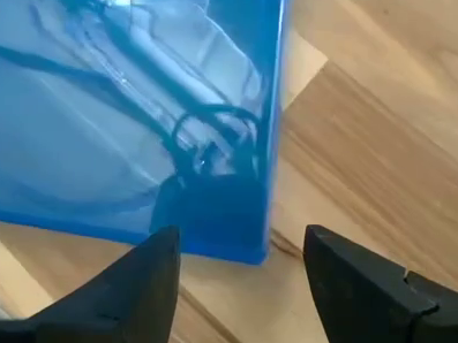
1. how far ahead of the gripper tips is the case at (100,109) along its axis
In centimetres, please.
3.4 centimetres
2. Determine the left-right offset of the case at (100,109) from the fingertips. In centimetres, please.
Left 4.9 centimetres
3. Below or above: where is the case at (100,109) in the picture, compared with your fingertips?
Above
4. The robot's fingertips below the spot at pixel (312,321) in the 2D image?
No
